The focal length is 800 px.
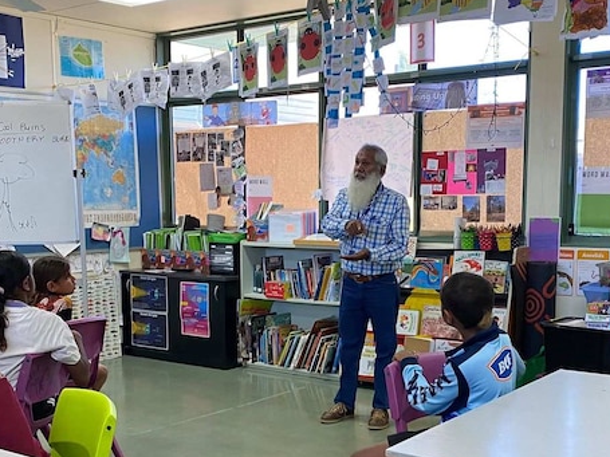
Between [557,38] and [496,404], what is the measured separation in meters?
3.38

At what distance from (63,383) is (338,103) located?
2.11 meters

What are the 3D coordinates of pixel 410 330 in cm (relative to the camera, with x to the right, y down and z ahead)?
(70, 68, 523)

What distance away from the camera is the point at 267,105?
21.4 feet

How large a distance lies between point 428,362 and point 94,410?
1158mm

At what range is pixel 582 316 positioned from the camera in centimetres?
495

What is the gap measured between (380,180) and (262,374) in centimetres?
193

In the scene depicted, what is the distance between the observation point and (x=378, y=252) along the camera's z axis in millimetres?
4696

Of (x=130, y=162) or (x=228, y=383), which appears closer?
(x=228, y=383)

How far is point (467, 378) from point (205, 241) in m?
4.21

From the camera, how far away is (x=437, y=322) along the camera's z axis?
17.0 ft

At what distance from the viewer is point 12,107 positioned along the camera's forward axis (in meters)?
5.08

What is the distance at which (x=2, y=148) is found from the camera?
16.5 ft

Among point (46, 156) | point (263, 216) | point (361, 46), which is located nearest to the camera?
point (361, 46)

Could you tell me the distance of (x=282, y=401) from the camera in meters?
5.14

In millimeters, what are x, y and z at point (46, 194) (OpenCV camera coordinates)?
(-1651, -211, 5100)

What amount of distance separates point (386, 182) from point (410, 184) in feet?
0.58

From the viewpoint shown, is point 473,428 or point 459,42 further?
point 459,42

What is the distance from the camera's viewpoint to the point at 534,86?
513cm

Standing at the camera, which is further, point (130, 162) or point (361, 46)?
point (130, 162)

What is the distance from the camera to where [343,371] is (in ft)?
15.7

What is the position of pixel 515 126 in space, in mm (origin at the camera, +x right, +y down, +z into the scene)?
(1395, -672, 5331)

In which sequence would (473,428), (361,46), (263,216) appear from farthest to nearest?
(263,216)
(361,46)
(473,428)
